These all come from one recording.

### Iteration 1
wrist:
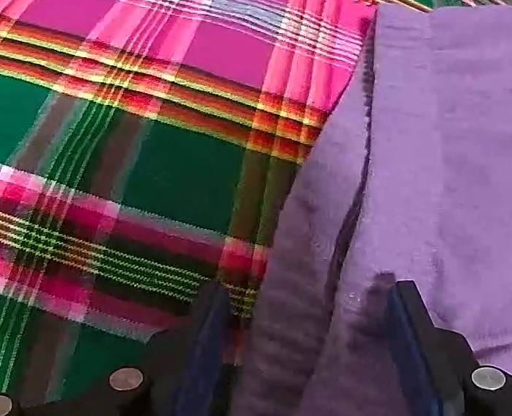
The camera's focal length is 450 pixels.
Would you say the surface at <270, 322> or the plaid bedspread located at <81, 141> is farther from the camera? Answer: plaid bedspread located at <81, 141>
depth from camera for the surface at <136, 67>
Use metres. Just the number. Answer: 0.171
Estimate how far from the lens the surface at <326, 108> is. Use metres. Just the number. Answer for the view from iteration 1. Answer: 0.185

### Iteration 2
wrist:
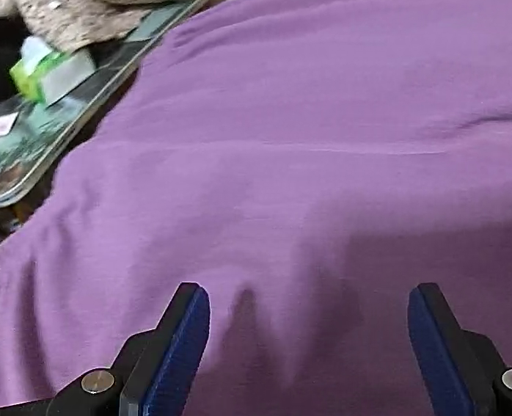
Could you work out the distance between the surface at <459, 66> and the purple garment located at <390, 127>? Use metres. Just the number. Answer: 0.058

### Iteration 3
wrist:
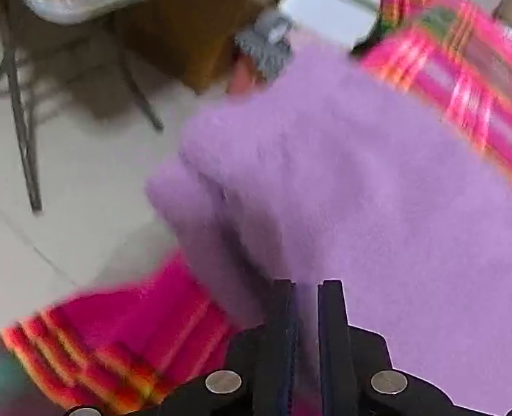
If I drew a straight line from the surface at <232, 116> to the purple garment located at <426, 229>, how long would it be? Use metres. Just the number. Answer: 0.099
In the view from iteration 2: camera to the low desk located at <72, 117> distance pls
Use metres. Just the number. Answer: 0.582

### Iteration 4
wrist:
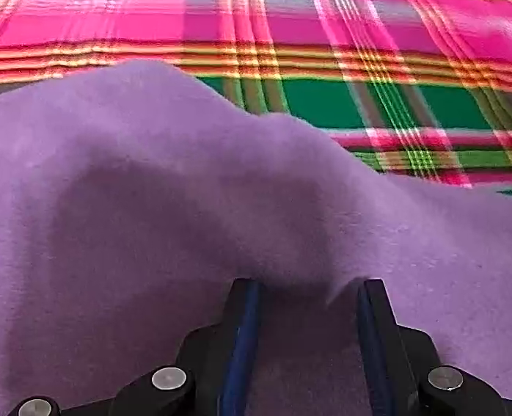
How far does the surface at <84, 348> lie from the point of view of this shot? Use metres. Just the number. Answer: 0.115
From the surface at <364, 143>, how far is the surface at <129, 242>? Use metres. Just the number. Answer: 0.114
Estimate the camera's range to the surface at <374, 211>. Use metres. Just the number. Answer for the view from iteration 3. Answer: 0.183
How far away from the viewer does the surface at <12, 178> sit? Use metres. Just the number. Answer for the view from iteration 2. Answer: 0.525

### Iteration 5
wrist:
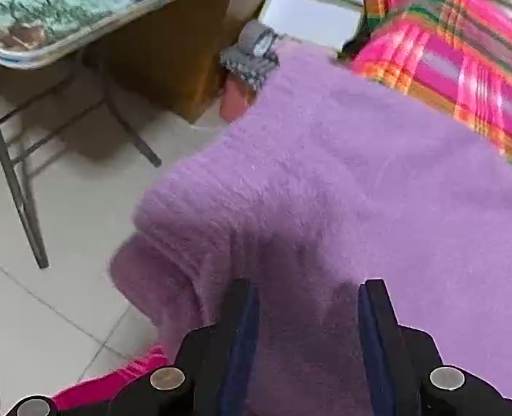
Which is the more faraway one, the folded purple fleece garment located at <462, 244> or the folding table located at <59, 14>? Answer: folding table

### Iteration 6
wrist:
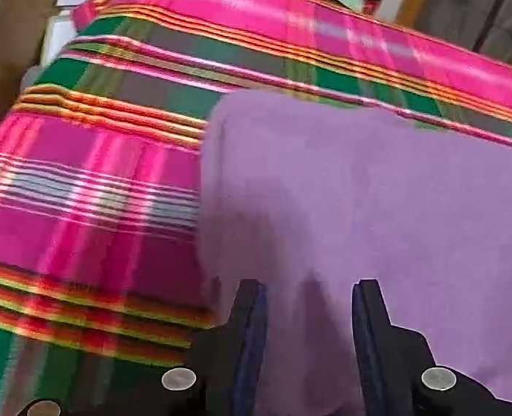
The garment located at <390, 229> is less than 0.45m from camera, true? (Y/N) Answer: Y
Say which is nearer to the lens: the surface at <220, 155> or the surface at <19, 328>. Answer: surface at <19, 328>
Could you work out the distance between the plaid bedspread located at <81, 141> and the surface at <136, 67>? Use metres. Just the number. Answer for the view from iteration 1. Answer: 0.042
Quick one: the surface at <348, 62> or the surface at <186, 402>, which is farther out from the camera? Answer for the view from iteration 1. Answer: surface at <348, 62>
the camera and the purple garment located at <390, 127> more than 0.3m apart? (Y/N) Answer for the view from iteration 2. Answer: N
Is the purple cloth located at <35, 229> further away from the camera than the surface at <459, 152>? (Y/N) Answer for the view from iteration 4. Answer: N
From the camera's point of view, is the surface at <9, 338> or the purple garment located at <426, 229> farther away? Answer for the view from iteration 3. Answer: purple garment located at <426, 229>
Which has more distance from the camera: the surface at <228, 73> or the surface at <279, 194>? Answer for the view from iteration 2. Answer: surface at <228, 73>
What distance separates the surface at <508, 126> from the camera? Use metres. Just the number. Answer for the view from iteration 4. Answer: 0.220
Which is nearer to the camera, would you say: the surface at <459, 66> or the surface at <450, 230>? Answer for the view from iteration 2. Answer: surface at <450, 230>
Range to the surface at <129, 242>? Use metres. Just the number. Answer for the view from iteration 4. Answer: 0.131
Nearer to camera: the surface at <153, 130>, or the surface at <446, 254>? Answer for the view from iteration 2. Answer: surface at <446, 254>
